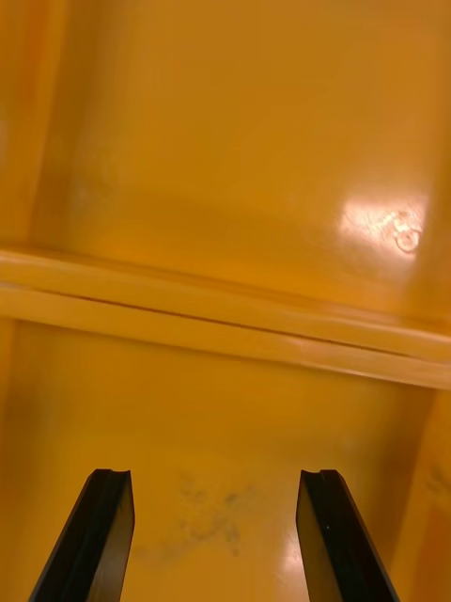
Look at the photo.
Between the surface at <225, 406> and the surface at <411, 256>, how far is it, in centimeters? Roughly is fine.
17cm
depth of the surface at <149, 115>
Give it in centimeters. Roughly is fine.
24cm
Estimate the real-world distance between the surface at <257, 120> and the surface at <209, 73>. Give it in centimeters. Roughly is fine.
4cm
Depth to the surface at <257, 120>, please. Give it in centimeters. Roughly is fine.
24cm
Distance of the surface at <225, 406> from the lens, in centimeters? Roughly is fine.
26cm
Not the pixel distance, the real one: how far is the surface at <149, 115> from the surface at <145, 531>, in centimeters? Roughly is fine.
28cm
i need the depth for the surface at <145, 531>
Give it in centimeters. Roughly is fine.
26cm
